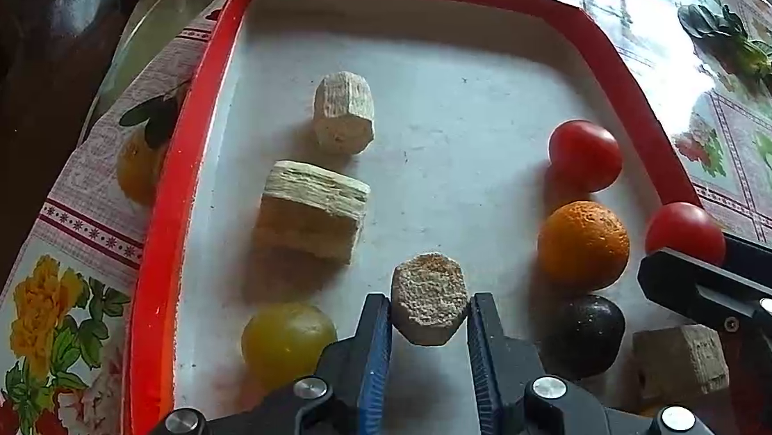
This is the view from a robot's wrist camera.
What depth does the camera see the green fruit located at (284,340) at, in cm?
Approx. 10.4 cm.
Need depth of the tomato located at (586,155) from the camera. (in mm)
Approx. 171 mm.
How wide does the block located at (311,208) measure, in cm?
Approx. 3.2 cm.
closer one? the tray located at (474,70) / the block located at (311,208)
The block.
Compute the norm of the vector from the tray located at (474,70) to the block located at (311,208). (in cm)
Approx. 13.1 cm.
